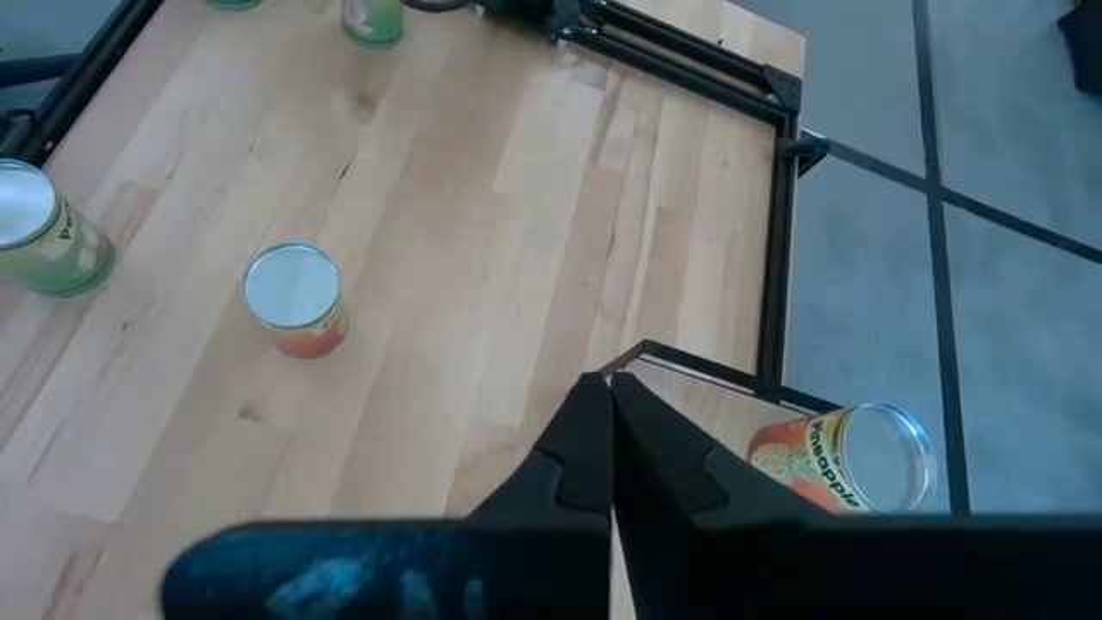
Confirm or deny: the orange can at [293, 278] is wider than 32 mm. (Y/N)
Y

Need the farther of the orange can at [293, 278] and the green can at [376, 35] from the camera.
green can

